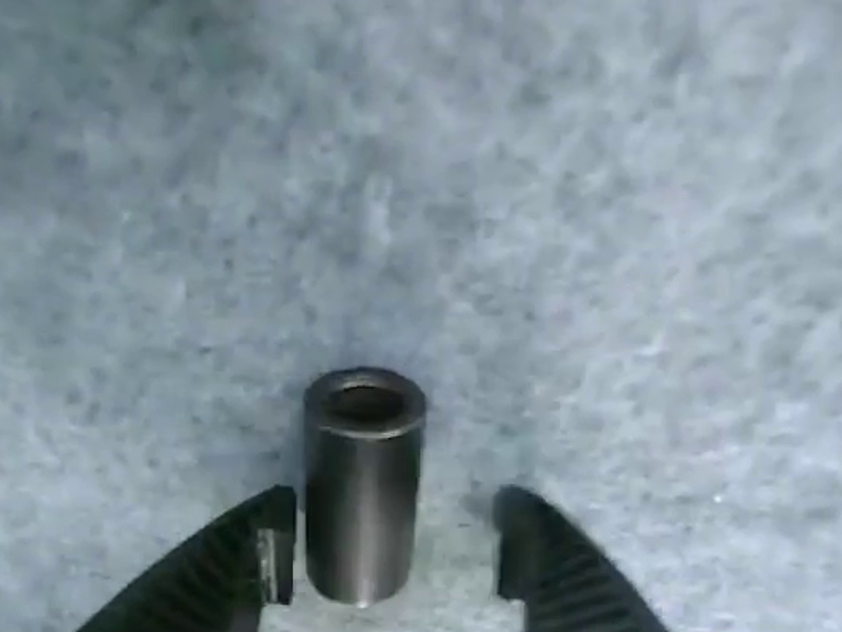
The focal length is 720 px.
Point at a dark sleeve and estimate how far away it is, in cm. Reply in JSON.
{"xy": [362, 479], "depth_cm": 10.5}
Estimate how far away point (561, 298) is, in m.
0.11
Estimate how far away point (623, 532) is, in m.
0.13
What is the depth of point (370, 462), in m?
0.10
